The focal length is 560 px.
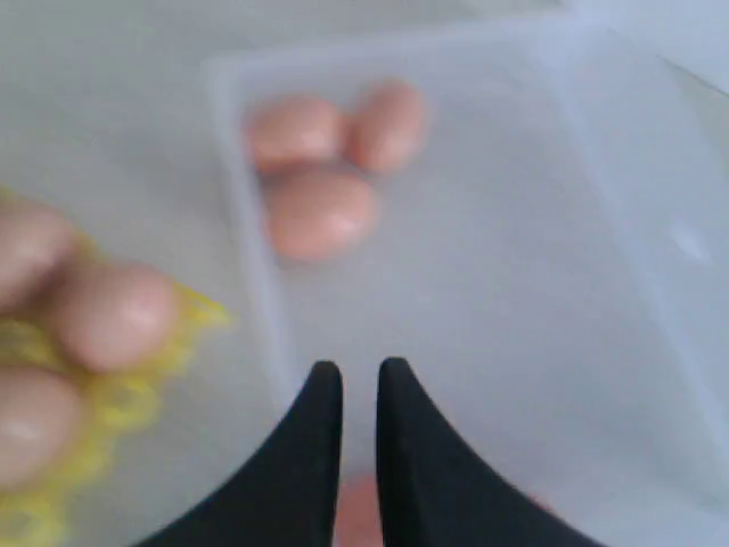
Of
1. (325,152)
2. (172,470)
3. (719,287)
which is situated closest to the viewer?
(172,470)

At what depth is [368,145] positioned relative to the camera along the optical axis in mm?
290

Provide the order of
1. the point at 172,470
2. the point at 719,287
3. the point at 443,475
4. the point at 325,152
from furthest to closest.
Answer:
the point at 719,287 → the point at 325,152 → the point at 172,470 → the point at 443,475

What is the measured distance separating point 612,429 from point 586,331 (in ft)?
0.174

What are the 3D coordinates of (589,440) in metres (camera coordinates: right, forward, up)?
(0.119, 0.296, -0.100)

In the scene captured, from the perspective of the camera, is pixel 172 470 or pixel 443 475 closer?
pixel 443 475

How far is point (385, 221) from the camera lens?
318mm

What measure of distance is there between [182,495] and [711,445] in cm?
27.9

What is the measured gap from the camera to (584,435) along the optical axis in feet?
0.973

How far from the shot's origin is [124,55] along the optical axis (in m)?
0.330

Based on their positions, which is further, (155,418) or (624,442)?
(624,442)

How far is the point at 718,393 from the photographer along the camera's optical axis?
32.7cm

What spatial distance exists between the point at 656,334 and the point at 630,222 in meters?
0.072

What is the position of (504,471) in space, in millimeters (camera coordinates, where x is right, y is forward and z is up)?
(70, 279, -109)

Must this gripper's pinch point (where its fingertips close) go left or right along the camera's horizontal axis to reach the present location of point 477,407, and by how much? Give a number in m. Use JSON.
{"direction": "right", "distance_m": 0.059}

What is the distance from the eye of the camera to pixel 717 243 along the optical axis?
0.367 metres

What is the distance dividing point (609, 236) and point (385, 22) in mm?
204

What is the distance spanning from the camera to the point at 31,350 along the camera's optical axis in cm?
20.6

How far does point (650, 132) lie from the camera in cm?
39.2

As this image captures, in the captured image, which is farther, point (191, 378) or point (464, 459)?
point (191, 378)

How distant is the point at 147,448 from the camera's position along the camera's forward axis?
0.798 feet

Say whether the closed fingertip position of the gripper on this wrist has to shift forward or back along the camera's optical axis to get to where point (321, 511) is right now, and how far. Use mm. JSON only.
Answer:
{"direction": "back", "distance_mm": 52}

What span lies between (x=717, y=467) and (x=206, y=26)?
391 mm

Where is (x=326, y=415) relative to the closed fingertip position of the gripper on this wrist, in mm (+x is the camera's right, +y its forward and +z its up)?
(-5, -28, 5)

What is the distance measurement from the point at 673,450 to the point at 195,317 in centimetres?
26.1

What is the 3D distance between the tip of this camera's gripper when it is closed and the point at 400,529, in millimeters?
57

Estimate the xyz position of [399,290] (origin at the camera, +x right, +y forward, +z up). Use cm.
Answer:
(2.0, 30.2, -2.2)
